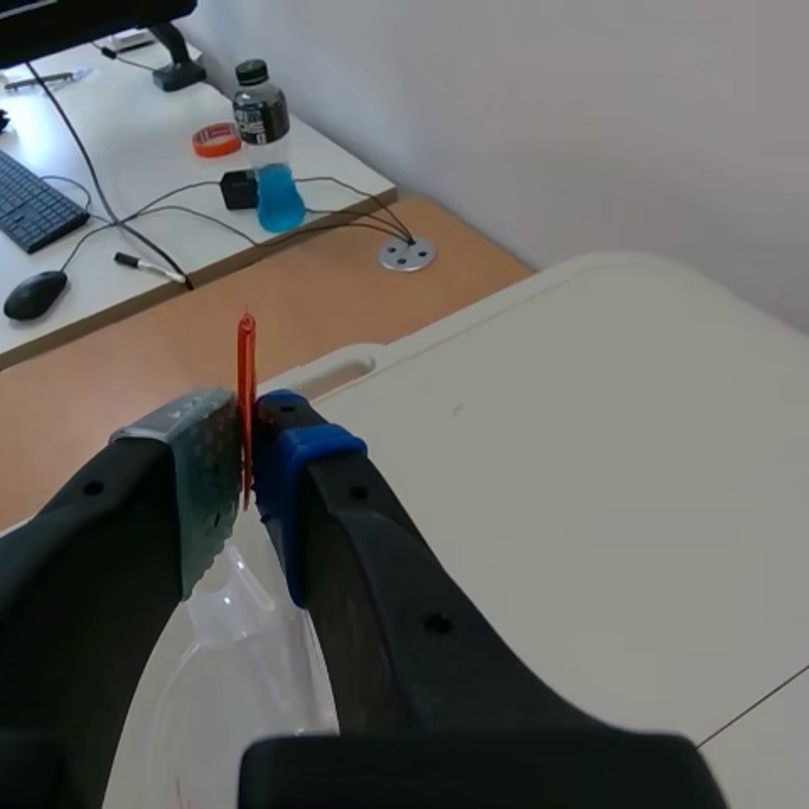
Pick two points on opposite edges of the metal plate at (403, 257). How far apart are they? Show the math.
True span ≈ 7.3 cm
Opposite edges: (380, 255), (435, 255)
Apparent span = 435 − 380 = 55 px
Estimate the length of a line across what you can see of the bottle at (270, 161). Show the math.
True span ≈ 22.5 cm
Opposite edges: (251, 62), (284, 230)
Apparent span = √((284 − 251)² + (230 − 62)²) = 171 px
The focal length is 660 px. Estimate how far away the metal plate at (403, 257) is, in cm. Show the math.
Distance from the camera = focal length × true span ÷ apparent span = 660 × 7.3 ÷ 55 = 87.6 cm
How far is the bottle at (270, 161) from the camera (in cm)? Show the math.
Distance from the camera = focal length × true span ÷ apparent span = 660 × 22.5 ÷ 171 = 86.8 cm
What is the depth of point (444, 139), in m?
0.863
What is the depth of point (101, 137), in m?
1.265
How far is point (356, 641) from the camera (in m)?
0.075
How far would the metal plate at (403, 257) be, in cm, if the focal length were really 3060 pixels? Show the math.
Distance from the camera = focal length × true span ÷ apparent span = 3060 × 7.3 ÷ 55 = 406.1 cm
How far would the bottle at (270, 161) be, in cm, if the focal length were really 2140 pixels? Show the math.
Distance from the camera = focal length × true span ÷ apparent span = 2140 × 22.5 ÷ 171 = 281.6 cm
